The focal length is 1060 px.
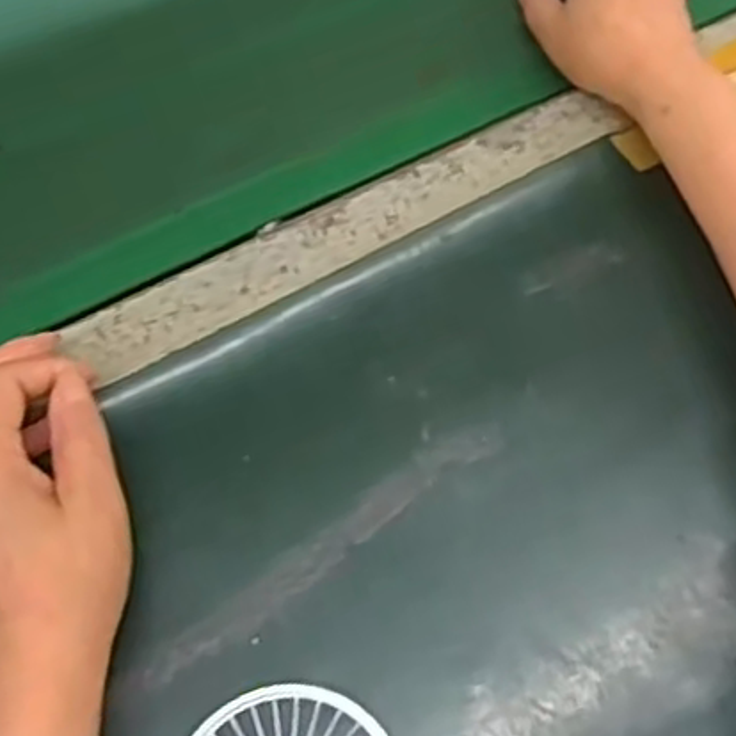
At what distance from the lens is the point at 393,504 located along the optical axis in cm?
46.0

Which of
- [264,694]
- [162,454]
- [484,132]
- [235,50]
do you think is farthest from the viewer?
[235,50]

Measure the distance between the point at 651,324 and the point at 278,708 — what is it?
0.771ft

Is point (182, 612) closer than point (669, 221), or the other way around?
point (182, 612)

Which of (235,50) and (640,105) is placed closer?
(640,105)

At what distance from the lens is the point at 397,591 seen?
0.444 metres

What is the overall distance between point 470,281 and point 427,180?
2.36 inches

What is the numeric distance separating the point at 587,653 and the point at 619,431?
0.096 metres

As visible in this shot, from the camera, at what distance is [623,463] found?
46.2 centimetres

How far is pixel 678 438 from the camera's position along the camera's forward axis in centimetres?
46.3

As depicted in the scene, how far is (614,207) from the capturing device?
0.515 metres

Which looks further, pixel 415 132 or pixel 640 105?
pixel 415 132

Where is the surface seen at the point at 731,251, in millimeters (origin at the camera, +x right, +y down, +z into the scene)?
(160, -52, 456)

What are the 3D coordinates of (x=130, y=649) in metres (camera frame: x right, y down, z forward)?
(-0.095, 0.113, 0.441)

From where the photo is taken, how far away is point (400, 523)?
1.495 feet

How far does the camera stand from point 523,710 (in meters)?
0.428

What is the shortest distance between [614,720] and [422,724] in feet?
0.253

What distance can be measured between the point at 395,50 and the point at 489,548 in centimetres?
40.7

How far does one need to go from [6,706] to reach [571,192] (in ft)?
1.095

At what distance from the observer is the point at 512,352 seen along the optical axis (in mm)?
484

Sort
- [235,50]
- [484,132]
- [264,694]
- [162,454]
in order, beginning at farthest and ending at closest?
[235,50] > [484,132] > [162,454] > [264,694]

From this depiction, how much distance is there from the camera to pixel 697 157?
45.8 cm

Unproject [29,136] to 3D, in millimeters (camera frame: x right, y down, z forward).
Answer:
(-198, -137, 628)
